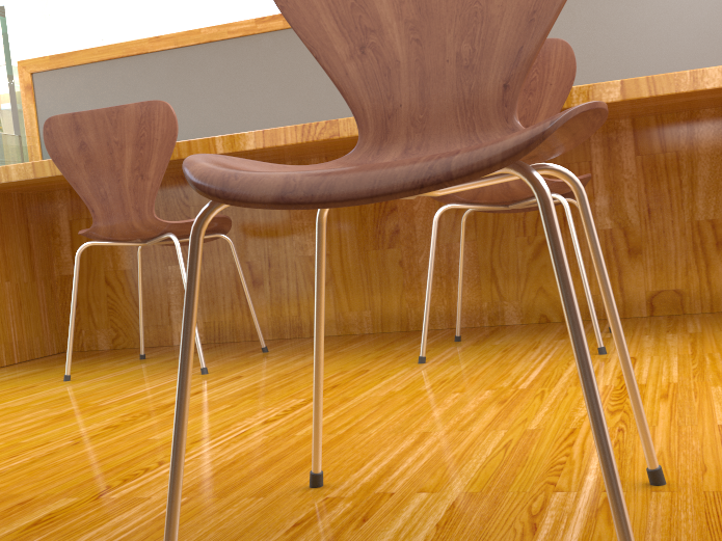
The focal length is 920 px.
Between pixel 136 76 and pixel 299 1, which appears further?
pixel 136 76

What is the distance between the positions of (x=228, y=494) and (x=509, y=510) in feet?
1.21

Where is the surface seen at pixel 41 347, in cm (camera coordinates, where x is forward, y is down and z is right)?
(312, 26, -107)

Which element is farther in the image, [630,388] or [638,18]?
[638,18]

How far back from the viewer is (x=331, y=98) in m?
2.89

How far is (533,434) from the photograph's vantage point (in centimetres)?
130

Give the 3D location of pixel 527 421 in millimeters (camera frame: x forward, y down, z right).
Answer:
(1394, 230, 254)

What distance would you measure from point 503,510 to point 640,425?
0.59ft

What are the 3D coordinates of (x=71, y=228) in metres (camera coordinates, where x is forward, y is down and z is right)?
(3.19, -0.14, -0.99)

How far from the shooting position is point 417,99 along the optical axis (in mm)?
1029

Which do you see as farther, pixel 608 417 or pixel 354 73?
pixel 608 417

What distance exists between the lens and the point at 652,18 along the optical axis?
2570 mm

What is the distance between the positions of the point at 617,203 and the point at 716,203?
262 millimetres

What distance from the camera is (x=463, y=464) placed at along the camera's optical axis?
3.85 ft

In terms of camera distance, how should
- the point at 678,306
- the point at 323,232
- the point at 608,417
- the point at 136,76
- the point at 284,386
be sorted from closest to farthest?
the point at 323,232 < the point at 608,417 < the point at 284,386 < the point at 678,306 < the point at 136,76

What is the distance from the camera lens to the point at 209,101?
3.03 metres

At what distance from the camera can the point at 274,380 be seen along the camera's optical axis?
2072mm

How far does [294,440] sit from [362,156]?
0.55m

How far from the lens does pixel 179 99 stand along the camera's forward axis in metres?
3.07

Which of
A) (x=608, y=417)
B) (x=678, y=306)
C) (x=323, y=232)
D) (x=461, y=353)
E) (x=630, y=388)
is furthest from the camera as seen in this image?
(x=678, y=306)

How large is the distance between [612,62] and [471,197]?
2.63 feet

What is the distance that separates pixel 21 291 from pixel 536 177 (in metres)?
2.66

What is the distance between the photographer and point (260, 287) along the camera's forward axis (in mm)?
2968
